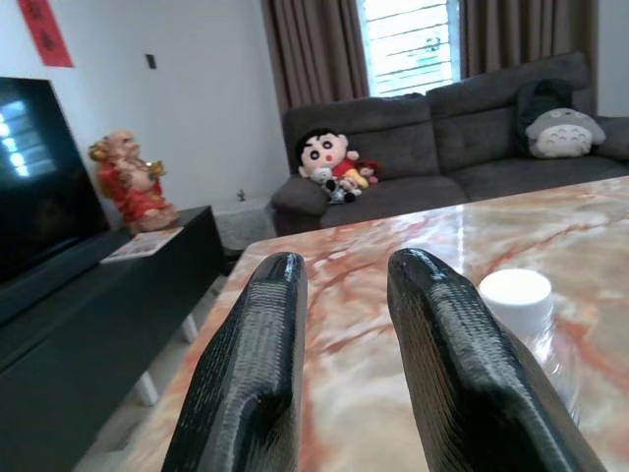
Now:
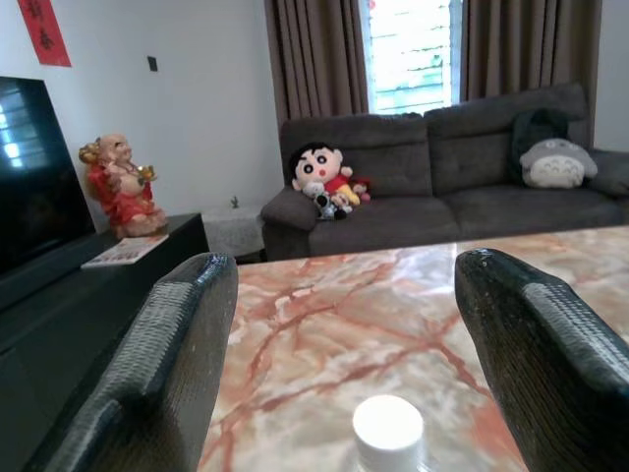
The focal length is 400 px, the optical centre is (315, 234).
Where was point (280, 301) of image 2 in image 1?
[318, 264]
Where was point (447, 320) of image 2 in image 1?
[491, 263]
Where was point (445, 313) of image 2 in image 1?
[487, 258]
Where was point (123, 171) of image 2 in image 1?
[133, 167]
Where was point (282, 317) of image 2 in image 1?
[324, 276]
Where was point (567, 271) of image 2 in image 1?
[600, 214]
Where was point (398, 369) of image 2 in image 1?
hidden
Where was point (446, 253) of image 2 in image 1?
[473, 210]
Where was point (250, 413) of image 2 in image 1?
[316, 356]
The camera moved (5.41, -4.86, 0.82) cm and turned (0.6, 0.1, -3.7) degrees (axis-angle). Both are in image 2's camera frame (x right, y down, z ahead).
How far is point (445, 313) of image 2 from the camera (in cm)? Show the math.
Match in image 1: (487, 258)
Lens distortion: small
Without the rotation = (487, 258) rotated by (-0.6, -0.1, 3.7) degrees = (484, 273)
Parallax in y = 273 - 313 = -40 px
Pixels from centre = 273 - 234 = 39 px
Depth = (focal length · move down - pixels from centre · move ahead) / parallax = (400 · (-4.86) - 39 · 0.82) / (-40) = (-1944 - 31.98) / (-40) = -1975.98 / (-40) = 49.4 cm
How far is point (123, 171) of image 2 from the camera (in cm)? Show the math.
Match in image 1: (133, 167)
Lens distortion: small
Without the rotation = (133, 167) rotated by (-0.6, -0.1, 3.7) degrees = (137, 160)
Parallax in x = 137 - 123 = 14 px
Pixels from centre = 137 - 315 = -178 px
Depth = (focal length · move right - pixels from centre · move ahead) / parallax = (400 · 5.41 - (-178) · 0.82) / 14 = (2164 - (-145.96)) / 14 = 2309.96 / 14 = 165.0 cm
